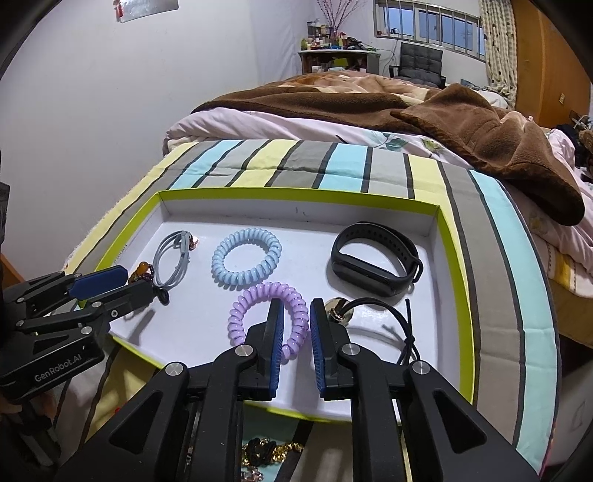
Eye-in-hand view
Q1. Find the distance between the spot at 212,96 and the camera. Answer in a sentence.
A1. The spot at 212,96 sits 121.1 centimeters from the camera.

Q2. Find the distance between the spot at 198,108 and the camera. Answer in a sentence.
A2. The spot at 198,108 sits 59.5 centimeters from the camera.

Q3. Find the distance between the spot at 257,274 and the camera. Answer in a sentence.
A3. The spot at 257,274 sits 15.9 centimeters from the camera.

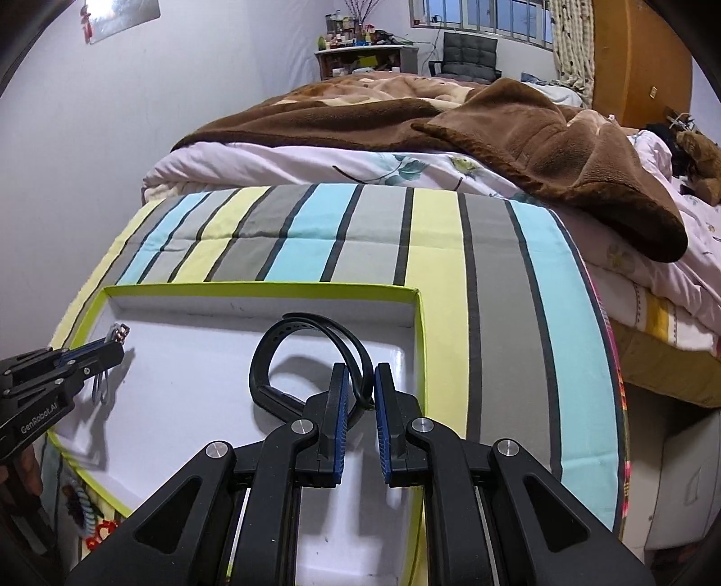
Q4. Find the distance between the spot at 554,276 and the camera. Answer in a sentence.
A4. The spot at 554,276 sits 17.5 centimeters from the camera.

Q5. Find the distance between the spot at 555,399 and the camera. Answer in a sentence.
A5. The spot at 555,399 sits 12.3 centimeters from the camera.

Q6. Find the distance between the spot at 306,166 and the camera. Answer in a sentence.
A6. The spot at 306,166 sits 40.7 centimeters from the camera.

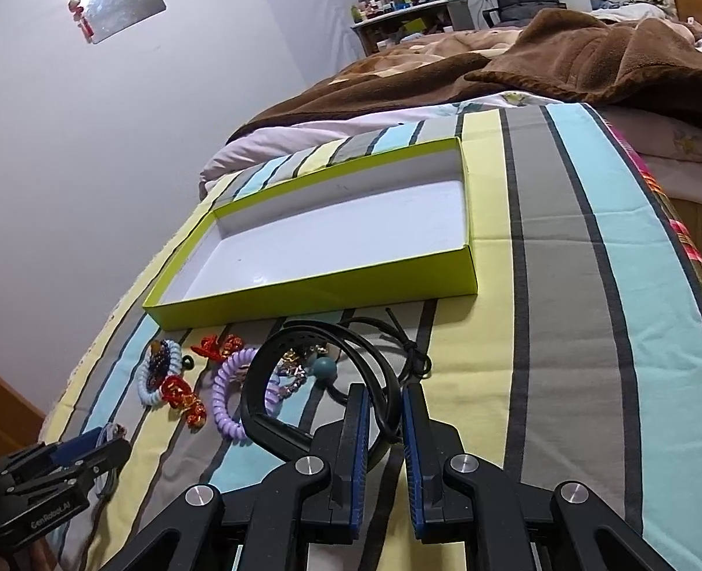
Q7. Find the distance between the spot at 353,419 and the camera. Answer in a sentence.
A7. The spot at 353,419 sits 9.4 centimeters from the camera.

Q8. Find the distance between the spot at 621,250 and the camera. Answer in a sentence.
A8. The spot at 621,250 sits 16.2 centimeters from the camera.

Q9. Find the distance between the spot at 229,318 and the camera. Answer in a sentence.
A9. The spot at 229,318 sits 25.8 centimeters from the camera.

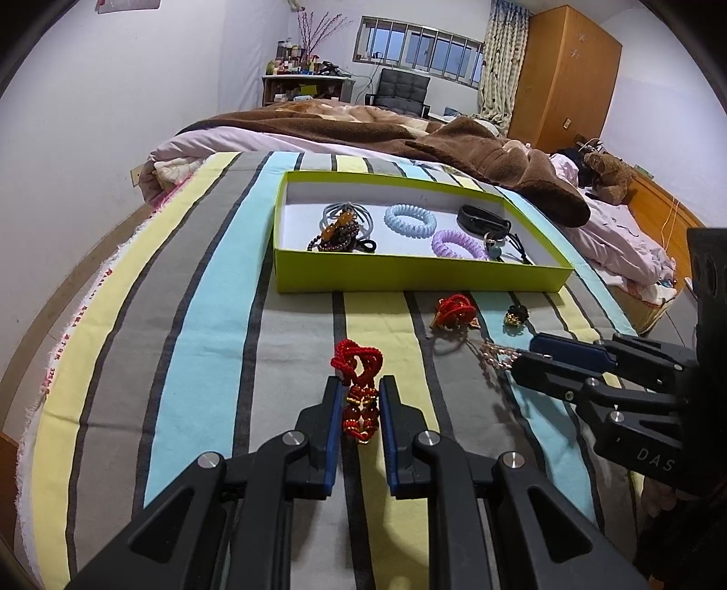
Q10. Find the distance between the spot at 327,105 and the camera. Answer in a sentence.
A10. The spot at 327,105 sits 117.6 centimeters from the camera.

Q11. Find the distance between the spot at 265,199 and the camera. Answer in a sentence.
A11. The spot at 265,199 sits 26.9 centimeters from the camera.

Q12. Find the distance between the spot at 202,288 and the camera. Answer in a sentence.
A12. The spot at 202,288 sits 16.9 centimeters from the camera.

